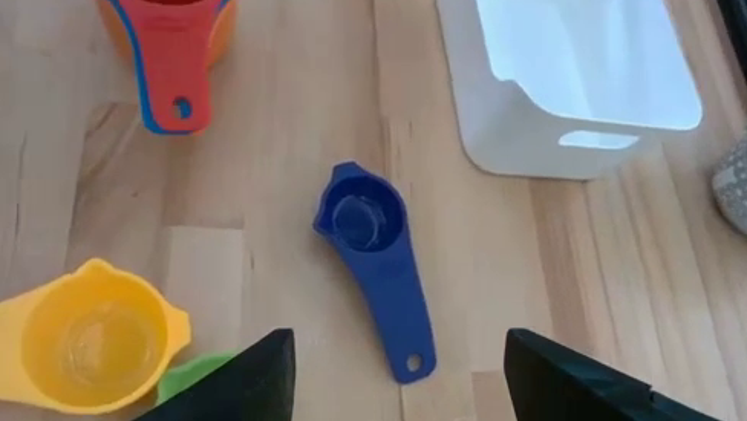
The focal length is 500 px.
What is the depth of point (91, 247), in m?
0.270
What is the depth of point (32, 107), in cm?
28.6
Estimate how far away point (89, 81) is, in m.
0.302
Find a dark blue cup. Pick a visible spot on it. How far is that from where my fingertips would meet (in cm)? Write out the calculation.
Where the fingertips would meet: pixel (409, 345), depth ≈ 10.9 cm
Dark blue cup: pixel (368, 251), depth ≈ 29.7 cm
Ahead = object depth - fingertip depth = 29.7 - 10.9 = 18.8 cm
Right of the fingertips ≈ -0.7 cm
Down from the fingertips ≈ -2.4 cm
Straight-line distance = √(ahead² + right² + down²) = √(18.8² + (-0.7)² + (-2.4)²) = 19.0 cm
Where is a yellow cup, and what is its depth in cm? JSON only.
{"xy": [89, 343], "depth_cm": 25.0}
